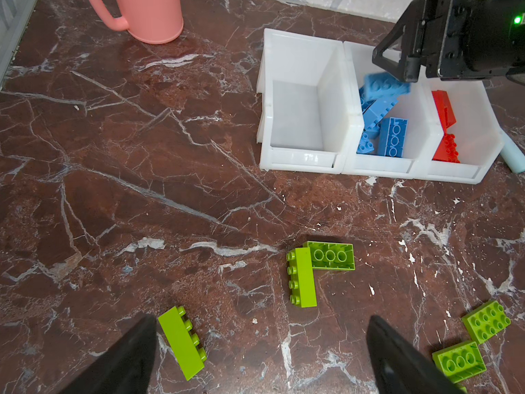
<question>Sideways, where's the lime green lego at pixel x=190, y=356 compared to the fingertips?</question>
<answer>Left 6.9 centimeters</answer>
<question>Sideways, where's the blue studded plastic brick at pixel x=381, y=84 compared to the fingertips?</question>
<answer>Right 17.3 centimeters</answer>
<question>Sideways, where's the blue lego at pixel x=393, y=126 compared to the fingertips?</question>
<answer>Right 20.9 centimeters</answer>
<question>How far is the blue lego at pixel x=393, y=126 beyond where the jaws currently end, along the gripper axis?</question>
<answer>About 30.1 centimeters</answer>
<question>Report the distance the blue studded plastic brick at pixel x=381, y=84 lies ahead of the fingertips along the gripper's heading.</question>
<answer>About 28.9 centimeters</answer>
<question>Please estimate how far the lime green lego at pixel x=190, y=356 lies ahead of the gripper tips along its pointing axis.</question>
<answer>About 8.0 centimeters</answer>
